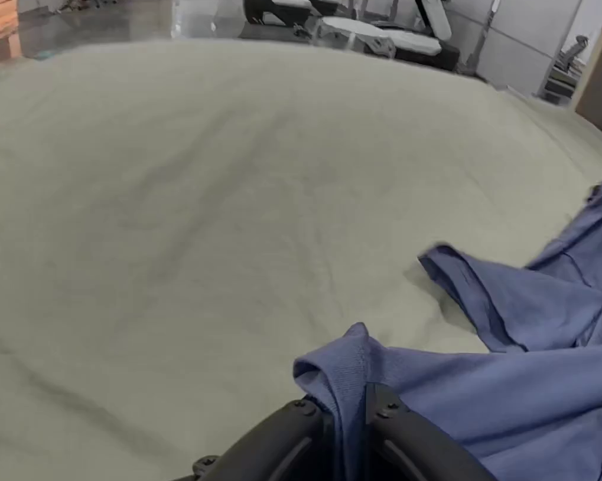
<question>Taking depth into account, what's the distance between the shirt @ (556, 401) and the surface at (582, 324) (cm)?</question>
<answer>9.3</answer>
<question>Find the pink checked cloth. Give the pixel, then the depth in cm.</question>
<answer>Not visible.</answer>
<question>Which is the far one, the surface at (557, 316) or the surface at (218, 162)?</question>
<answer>surface at (218, 162)</answer>
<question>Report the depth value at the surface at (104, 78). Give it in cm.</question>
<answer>48.0</answer>
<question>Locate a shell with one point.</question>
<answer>No shell in this image.</answer>
